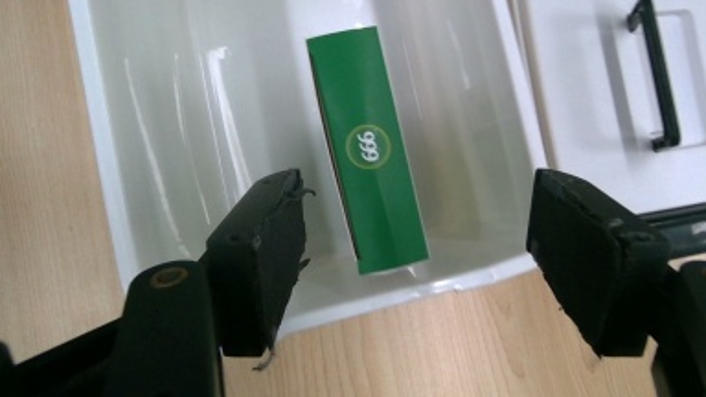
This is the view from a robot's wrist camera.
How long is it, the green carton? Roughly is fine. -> That's around 9 cm.
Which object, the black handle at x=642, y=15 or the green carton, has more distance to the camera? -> Farther: the black handle
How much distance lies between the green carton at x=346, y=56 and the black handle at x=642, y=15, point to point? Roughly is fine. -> Around 23 cm, point to point.
